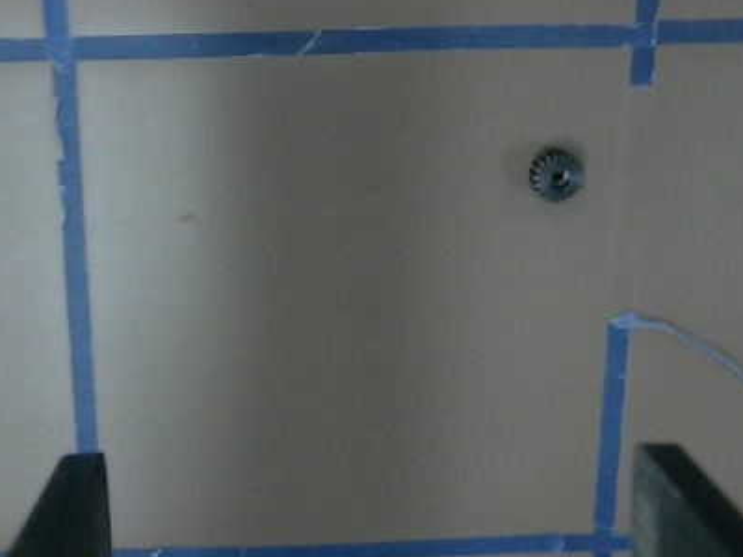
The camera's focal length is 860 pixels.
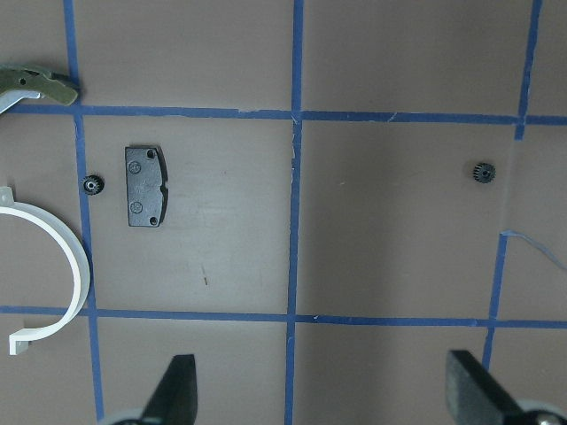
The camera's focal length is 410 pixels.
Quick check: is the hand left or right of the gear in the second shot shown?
Left
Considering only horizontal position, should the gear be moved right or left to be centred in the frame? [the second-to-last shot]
Left
